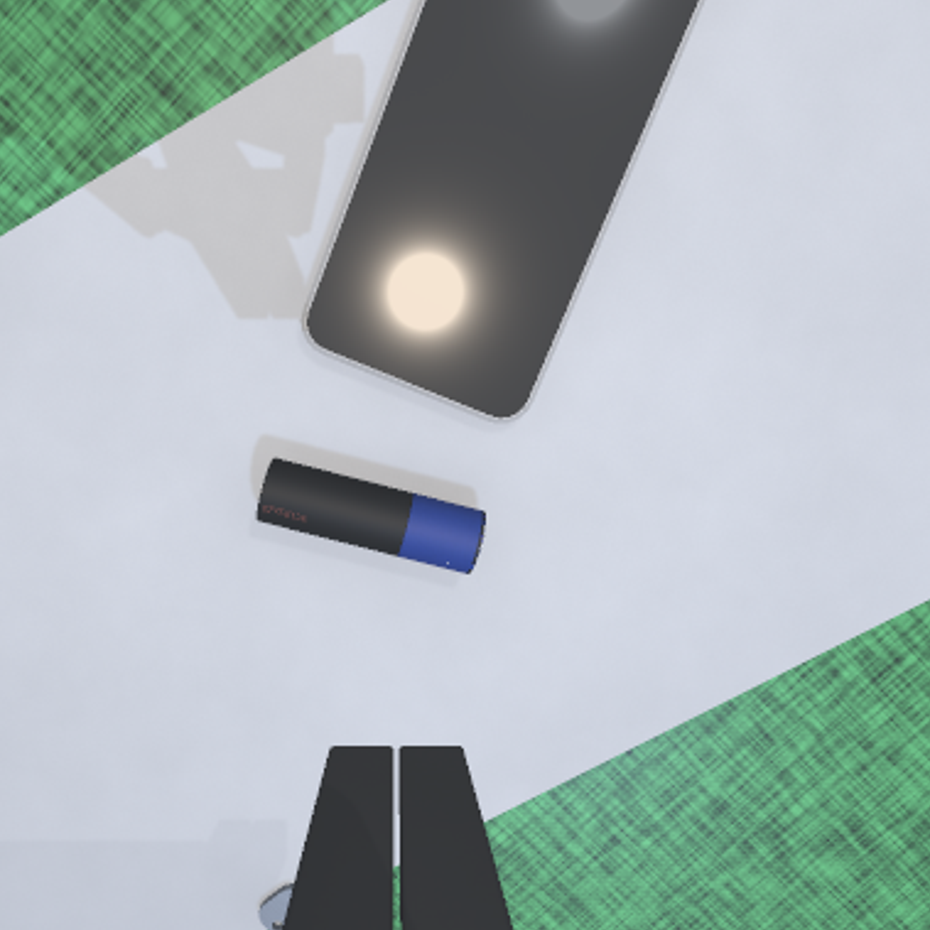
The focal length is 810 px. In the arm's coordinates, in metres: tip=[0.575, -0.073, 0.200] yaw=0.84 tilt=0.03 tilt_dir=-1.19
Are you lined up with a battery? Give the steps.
Battery: pixel (371, 516)
Where the gripper would land: (400, 549)
Error right in the image ≈ -0.009 m
Error up in the image ≈ 0.011 m
Image right, in the arm's axes = (cos(yaw), sin(yaw)) = (cos(0.84), sin(0.84)) = (0.667, 0.745)
Image up, in the arm's axes = (-sin(yaw), cos(yaw)) = (-0.745, 0.667)
Move = error right × image right + error up × image up = -0.009 × (0.667, 0.745) + 0.011 × (-0.745, 0.667) = (-0.014, 0.001) m
New position = tip + move = (0.575, -0.073) + (-0.014, 0.001) = (0.561, -0.072) m
Length of the move = √((-0.014)² + 0.001²) = 0.014 m
Lined up (within 0.02 m)? 0.014 < 0.02, so yes
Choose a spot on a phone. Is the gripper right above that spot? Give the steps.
Phone: pixel (511, 133)
Where the gripper would land: (400, 549)
Error right in the image ≈ 0.034 m
Error up in the image ≈ 0.124 m
Image right, in the arm's axes = (cos(yaw), sin(yaw)) = (cos(0.84), sin(0.84)) = (0.667, 0.745)
Image up, in the arm's axes = (-sin(yaw), cos(yaw)) = (-0.745, 0.667)
Move = error right × image right + error up × image up = 0.034 × (0.667, 0.745) + 0.124 × (-0.745, 0.667) = (-0.070, 0.108) m
New position = tip + move = (0.575, -0.073) + (-0.070, 0.108) = (0.505, 0.035) m
Length of the move = √((-0.070)² + 0.108²) = 0.129 m
Lined up (within 0.02 m)? 0.129 ≥ 0.02, so no
